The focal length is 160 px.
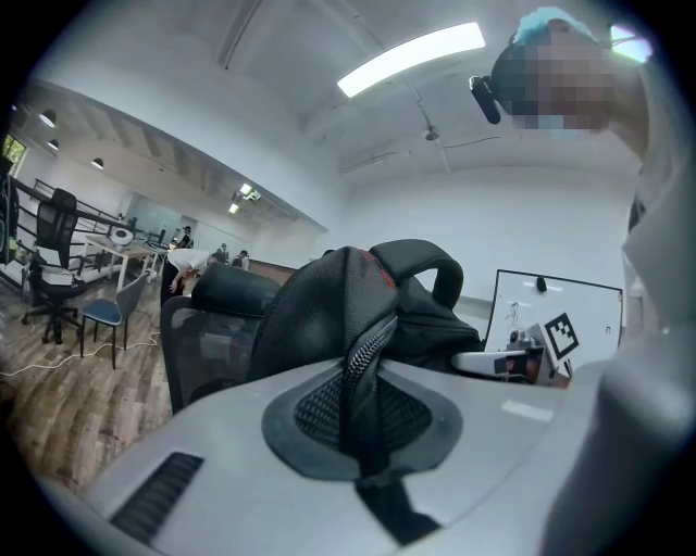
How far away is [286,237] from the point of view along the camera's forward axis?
4281 millimetres

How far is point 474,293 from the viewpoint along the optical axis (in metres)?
1.278

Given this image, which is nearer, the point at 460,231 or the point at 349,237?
the point at 460,231

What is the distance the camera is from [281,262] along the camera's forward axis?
156.34 inches

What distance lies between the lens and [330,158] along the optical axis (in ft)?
7.912

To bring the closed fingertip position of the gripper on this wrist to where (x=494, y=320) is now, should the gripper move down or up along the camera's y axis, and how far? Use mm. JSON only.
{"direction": "down", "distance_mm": 300}

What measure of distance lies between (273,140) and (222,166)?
2.542 ft

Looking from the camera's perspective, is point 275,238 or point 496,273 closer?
point 496,273

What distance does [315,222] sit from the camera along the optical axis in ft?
8.329

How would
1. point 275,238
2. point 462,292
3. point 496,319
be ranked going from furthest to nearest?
point 275,238, point 462,292, point 496,319

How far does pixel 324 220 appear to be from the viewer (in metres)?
2.595

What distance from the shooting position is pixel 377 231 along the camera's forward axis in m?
2.225

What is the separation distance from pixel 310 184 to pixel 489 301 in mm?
2701

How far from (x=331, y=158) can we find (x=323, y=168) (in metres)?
0.287

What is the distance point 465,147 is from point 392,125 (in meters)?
0.961

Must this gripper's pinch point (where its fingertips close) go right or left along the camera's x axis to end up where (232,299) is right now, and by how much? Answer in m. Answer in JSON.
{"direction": "left", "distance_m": 0.441}

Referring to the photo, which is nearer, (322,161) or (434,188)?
(434,188)

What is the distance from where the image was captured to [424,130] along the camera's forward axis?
123.9 centimetres

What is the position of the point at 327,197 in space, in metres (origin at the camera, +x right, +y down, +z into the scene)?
(-0.371, -1.315, 2.550)

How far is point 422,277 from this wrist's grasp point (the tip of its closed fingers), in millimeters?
1714

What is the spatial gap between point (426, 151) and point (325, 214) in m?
1.745

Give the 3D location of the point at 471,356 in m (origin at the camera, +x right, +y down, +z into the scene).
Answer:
(0.155, 0.103, 0.169)

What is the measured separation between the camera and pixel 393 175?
7.497 ft

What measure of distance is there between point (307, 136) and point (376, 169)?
1204 millimetres

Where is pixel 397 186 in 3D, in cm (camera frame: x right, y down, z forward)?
(71.2, -136.4, 224.8)

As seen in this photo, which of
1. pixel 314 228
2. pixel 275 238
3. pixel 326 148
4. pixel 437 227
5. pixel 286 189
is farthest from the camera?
pixel 275 238

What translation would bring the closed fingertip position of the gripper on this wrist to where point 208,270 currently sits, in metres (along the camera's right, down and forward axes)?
(-0.476, -0.071, 0.333)
